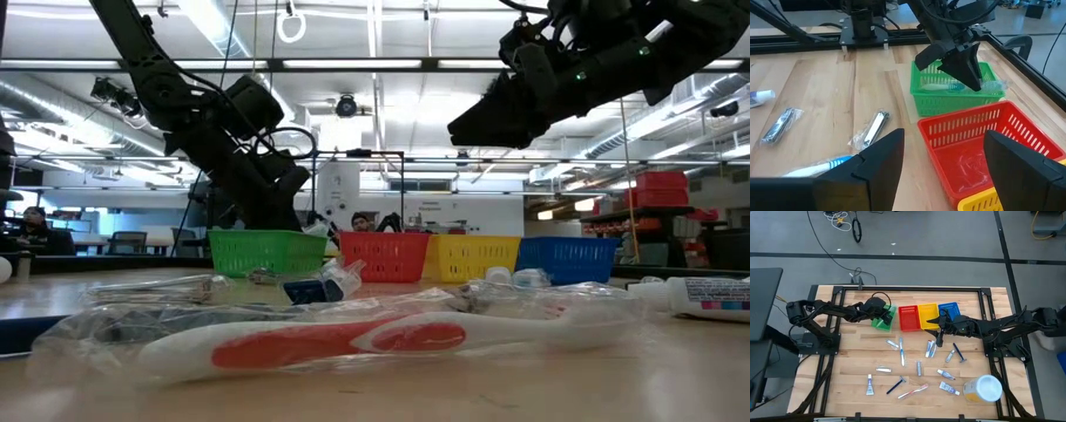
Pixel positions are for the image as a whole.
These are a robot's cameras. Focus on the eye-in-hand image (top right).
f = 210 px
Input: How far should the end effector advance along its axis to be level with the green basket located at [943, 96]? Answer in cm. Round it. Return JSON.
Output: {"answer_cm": 23}
